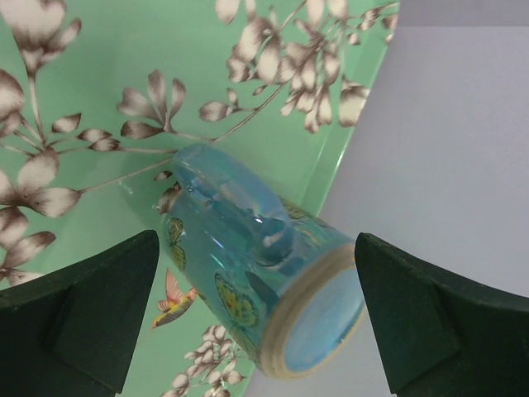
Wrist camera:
**Question:** If I push the green bird-patterned tray seen at (111, 84) from its right side, will it move toward the centre or away from the centre of the photo?
A: away from the centre B: toward the centre
**Answer:** A: away from the centre

**Question:** Suppose a sheet of paper hides the photo's right half. Would most of the green bird-patterned tray seen at (111, 84) be hidden?
A: yes B: no
**Answer:** B: no

